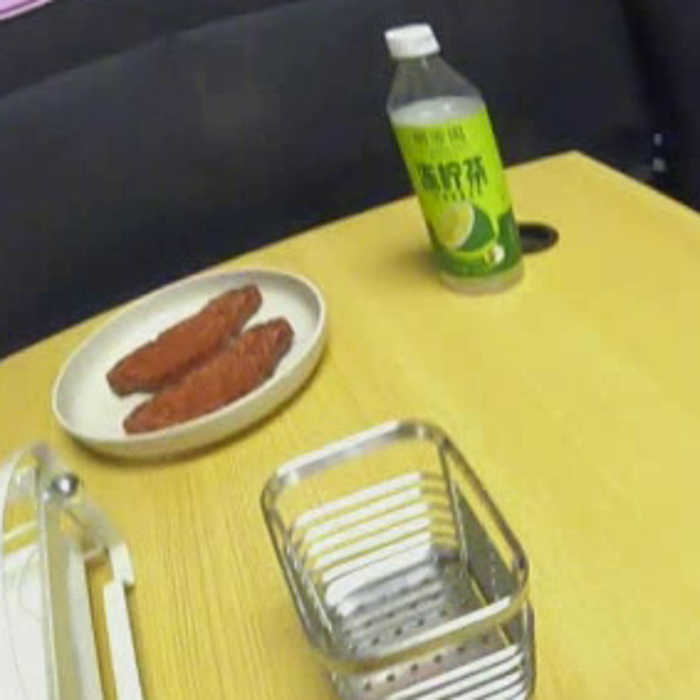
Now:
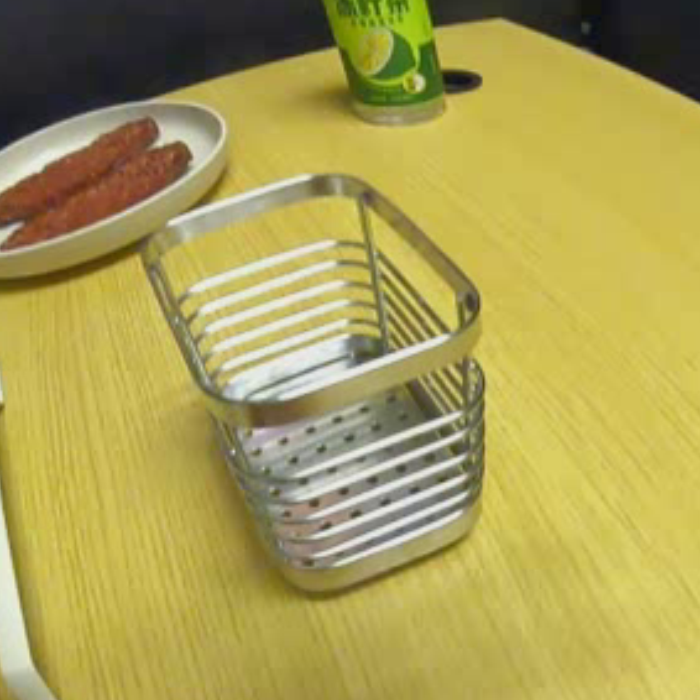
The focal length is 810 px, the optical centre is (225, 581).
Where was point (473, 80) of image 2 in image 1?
[550, 235]
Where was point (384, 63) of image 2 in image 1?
[466, 236]
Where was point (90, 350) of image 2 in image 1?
[207, 529]
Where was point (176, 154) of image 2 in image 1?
[280, 332]
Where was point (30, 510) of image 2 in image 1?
[163, 681]
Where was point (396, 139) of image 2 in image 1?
[479, 312]
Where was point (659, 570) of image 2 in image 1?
out of view
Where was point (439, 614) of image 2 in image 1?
out of view
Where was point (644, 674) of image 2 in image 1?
out of view
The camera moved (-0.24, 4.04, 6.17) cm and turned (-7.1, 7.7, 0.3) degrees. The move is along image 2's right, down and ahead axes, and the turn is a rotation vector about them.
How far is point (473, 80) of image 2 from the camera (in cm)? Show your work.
Match in image 1: (550, 235)
Lens distortion: too large to triangulate
Depth by eye ≈ 41.3 cm
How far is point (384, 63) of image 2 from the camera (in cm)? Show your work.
Match in image 1: (466, 236)
Lens distortion: too large to triangulate
Depth by eye ≈ 36.3 cm
